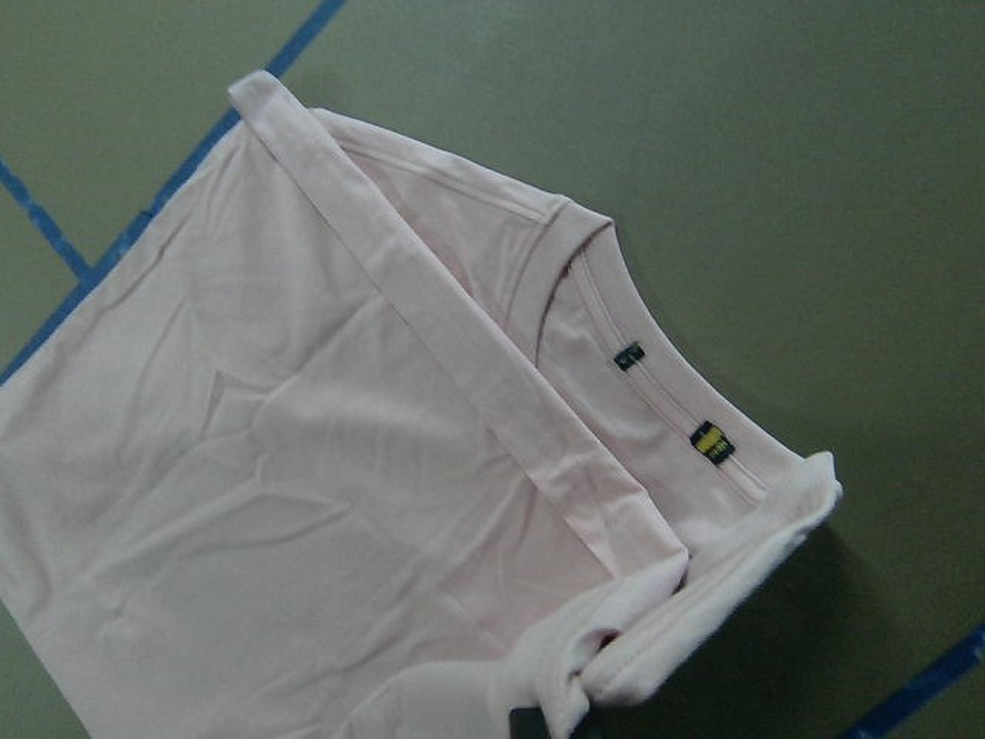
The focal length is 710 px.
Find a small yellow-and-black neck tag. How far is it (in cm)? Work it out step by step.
Pixel: (710, 439)
Opposite edges: (697, 428), (727, 458)
Size in pixels = sqrt((727 - 697)^2 + (458 - 428)^2) = 42 px
Physical size ≈ 1.6 cm
Depth = focal length * physical size / size in pixels = 710 * 1.6 / 42 = 27.0 cm
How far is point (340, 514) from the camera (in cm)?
34.5
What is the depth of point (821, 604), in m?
0.278
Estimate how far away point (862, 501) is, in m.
0.278
